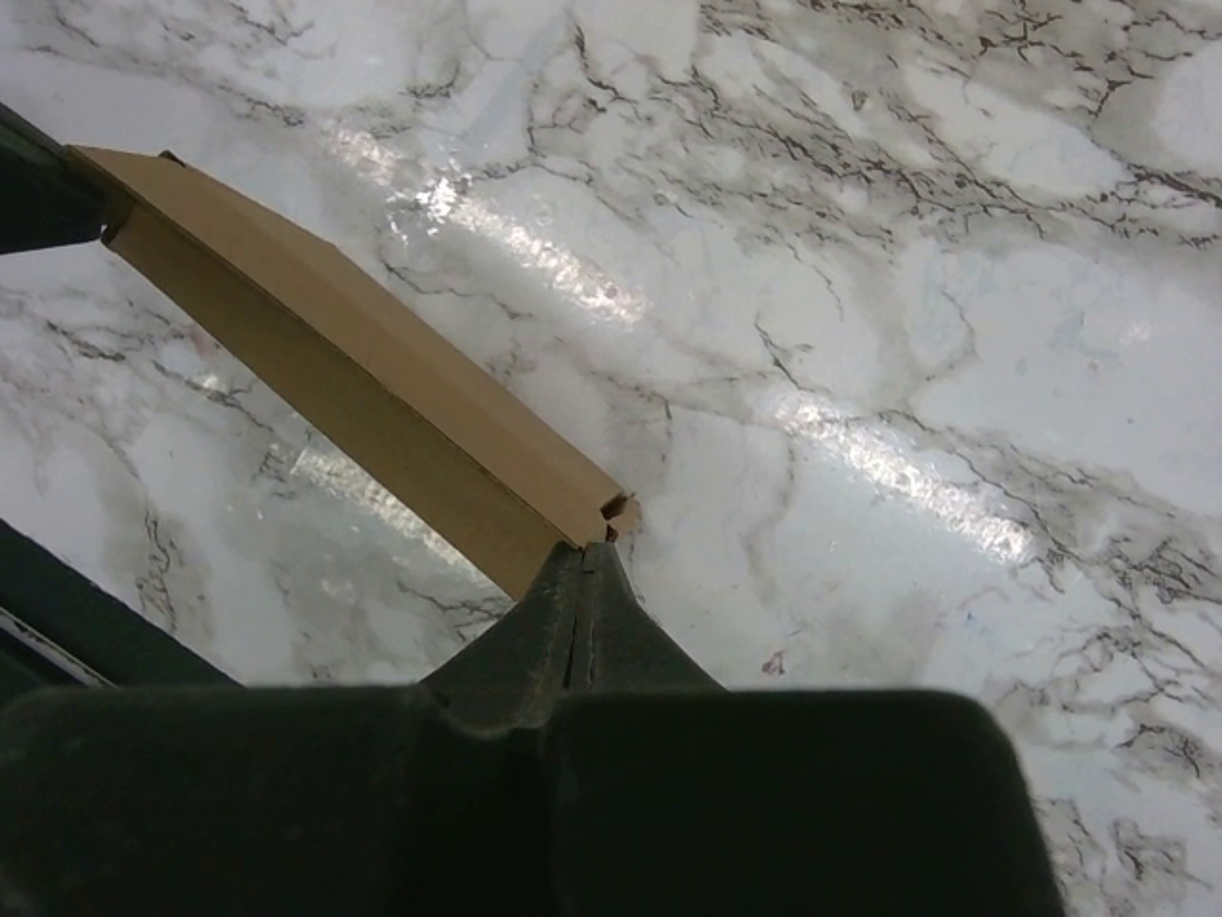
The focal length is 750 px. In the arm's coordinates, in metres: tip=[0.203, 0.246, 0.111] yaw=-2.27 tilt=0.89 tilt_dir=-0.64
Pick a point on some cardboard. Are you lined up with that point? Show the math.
Cardboard: at (430, 425)
Going straight down, the gripper lands at: (620, 527)
Error right in the image ≈ -0.032 m
Error up in the image ≈ 0.028 m
Image right, in the arm's axes = (cos(yaw), sin(yaw)) = (cos(-2.27), sin(-2.27)) = (-0.644, -0.765)
Image up, in the arm's axes = (-sin(yaw), cos(yaw)) = (0.765, -0.644)
Move = error right × image right + error up × image up = -0.032 × (-0.644, -0.765) + 0.028 × (0.765, -0.644) = (0.042, 0.006) m
New position = tip + move = (0.203, 0.246) + (0.042, 0.006) = (0.245, 0.252) m
Distance to move = √(0.042² + 0.006²) = 0.042 m
Lined up (within 0.02 m)? 0.042 ≥ 0.02, so no
